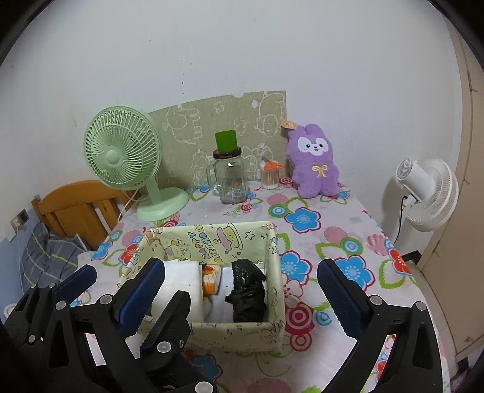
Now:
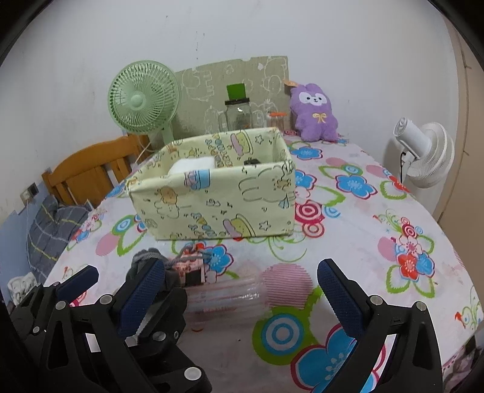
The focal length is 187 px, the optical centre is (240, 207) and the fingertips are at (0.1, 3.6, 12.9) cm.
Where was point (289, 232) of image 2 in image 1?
[275, 349]
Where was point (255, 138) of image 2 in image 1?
[245, 234]
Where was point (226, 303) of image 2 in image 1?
out of view
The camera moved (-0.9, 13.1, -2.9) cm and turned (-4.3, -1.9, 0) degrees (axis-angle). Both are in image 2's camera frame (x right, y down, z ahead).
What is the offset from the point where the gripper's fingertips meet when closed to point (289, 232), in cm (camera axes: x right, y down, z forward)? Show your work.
Same point in image 1: (275, 349)
Lens distortion: too large to triangulate
Estimated depth ≈ 21.7 cm
Right of the camera ≈ 5.9 cm
Down from the camera ≈ 3.0 cm
From the fingertips = (right, down, depth) - fingertips = (5.9, 3.0, 21.7) - (0.1, 3.6, 12.9) = (5.8, -0.6, 8.8) cm
Would the fingertips close on that exact spot? no
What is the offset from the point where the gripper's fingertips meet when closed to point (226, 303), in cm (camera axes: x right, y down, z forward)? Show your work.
Same point in image 1: out of view, so can't triangulate
Estimated depth ≈ 14.7 cm
Right of the camera ≈ -1.2 cm
Down from the camera ≈ 8.4 cm
From the fingertips = (right, down, depth) - fingertips = (-1.2, 8.4, 14.7) - (0.1, 3.6, 12.9) = (-1.3, 4.8, 1.8) cm
Would the fingertips close on that exact spot? no
